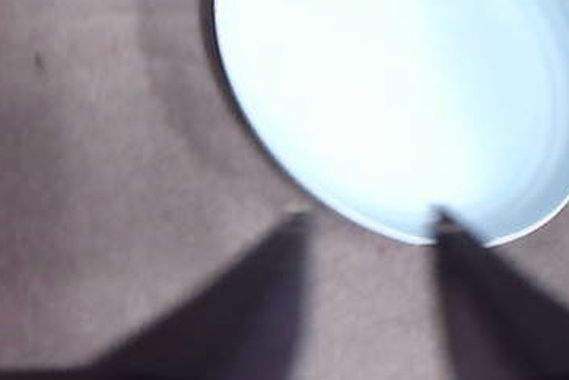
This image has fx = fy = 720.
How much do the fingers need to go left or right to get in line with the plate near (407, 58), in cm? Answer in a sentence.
In the left-right direction, the plate near (407, 58) is displaced from the claw by 1.8 cm to the right.
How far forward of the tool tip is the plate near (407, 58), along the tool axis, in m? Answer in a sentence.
The remaining forward travel before the fingers are even with the plate near (407, 58) is 0.226 m.
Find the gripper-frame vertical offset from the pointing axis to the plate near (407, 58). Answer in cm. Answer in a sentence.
In gripper coordinates, the vertical correction needed to align with the plate near (407, 58) is 4.2 cm down.
